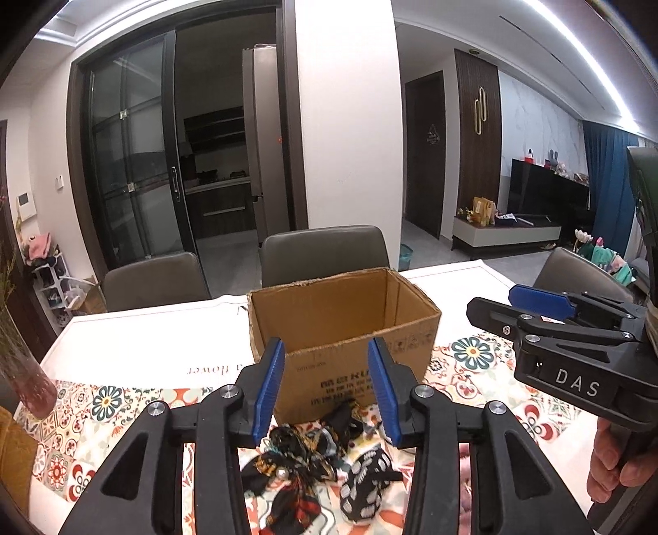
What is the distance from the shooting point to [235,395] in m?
0.08

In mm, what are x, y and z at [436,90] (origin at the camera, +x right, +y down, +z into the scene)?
(1278, -2198, 2113)

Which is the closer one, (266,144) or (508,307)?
(508,307)

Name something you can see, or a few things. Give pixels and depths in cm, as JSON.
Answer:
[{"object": "black floral scarf", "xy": [304, 452], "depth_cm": 25.3}, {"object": "open cardboard box", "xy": [341, 329], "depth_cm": 44.0}, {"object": "black-and-white patterned pouch", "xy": [366, 486], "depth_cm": 18.3}]

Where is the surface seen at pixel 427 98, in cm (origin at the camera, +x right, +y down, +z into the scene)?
(124.9, -224.3, 236.3)

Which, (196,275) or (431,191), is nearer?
(196,275)

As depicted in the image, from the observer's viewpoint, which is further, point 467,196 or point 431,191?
point 431,191

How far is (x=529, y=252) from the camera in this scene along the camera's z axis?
245.8 centimetres

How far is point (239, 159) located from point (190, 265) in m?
3.05

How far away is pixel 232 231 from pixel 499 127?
11.844ft

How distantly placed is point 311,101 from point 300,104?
0.06m

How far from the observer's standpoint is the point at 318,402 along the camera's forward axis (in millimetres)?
299

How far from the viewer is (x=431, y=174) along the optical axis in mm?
2795

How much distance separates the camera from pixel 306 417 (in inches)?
12.29

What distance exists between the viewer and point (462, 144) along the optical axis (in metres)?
2.04

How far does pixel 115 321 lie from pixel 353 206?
51.11 inches

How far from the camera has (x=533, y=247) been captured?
2.47 m

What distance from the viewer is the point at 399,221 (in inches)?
60.02
